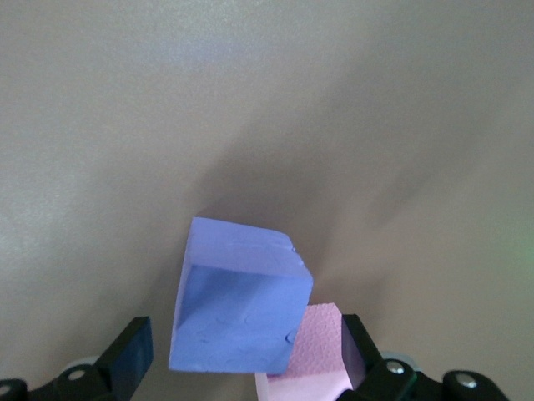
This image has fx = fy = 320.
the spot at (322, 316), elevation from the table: 1.5 centimeters.
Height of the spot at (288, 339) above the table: 6.3 centimeters.
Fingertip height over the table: 5.0 centimeters.
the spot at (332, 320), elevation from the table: 2.0 centimeters.
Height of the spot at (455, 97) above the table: 0.0 centimeters.
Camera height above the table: 18.7 centimeters.
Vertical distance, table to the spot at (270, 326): 6.3 centimeters.
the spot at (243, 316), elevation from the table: 6.3 centimeters.
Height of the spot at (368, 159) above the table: 0.0 centimeters.
